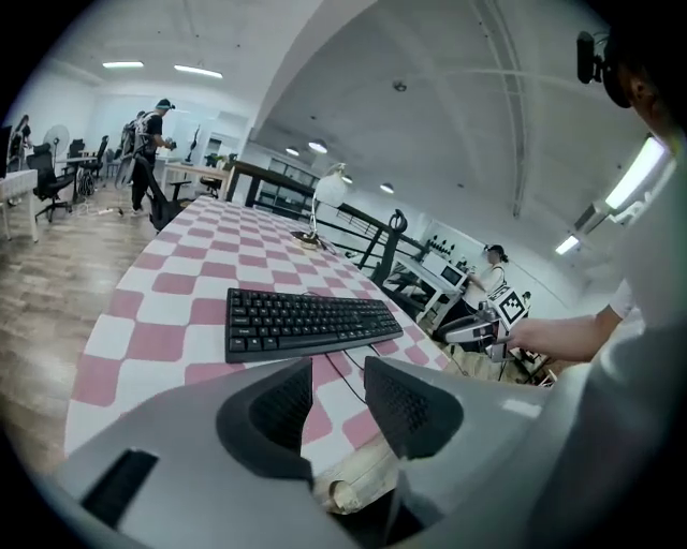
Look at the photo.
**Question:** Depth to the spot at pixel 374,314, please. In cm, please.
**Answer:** Approx. 43.5 cm

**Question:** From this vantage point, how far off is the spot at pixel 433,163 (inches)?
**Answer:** Approx. 150.6 in

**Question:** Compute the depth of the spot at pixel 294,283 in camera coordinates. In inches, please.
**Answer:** Approx. 17.3 in

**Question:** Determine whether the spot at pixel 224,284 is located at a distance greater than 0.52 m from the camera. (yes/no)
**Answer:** No

